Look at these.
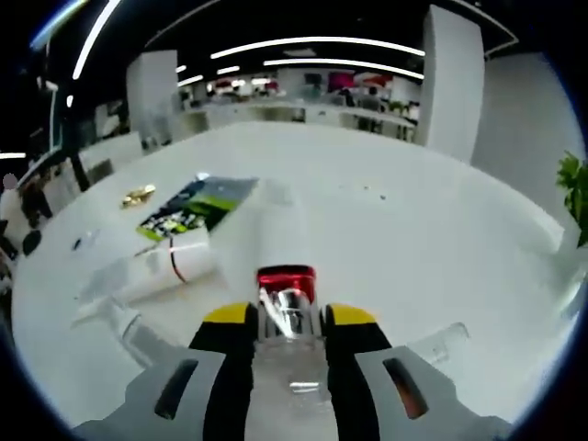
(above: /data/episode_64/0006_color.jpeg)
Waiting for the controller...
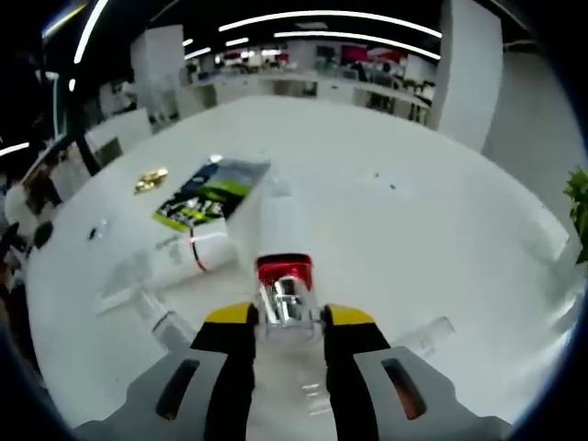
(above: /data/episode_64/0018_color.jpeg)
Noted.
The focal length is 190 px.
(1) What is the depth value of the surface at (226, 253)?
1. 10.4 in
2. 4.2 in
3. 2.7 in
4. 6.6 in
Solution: 4. 6.6 in
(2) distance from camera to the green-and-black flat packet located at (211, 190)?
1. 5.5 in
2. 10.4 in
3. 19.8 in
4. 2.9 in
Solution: 2. 10.4 in
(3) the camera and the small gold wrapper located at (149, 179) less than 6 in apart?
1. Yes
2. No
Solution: 2. No
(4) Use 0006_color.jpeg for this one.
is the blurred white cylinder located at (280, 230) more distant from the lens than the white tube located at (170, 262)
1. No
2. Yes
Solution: 2. Yes
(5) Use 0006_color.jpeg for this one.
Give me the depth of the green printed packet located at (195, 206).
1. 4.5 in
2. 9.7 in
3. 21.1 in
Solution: 2. 9.7 in
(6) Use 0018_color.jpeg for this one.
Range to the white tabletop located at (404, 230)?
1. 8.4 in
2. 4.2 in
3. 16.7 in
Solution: 1. 8.4 in
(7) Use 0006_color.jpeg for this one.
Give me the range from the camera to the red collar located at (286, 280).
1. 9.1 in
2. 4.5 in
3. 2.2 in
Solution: 2. 4.5 in
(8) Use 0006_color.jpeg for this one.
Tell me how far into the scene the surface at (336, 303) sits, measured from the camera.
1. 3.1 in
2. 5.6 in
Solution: 2. 5.6 in
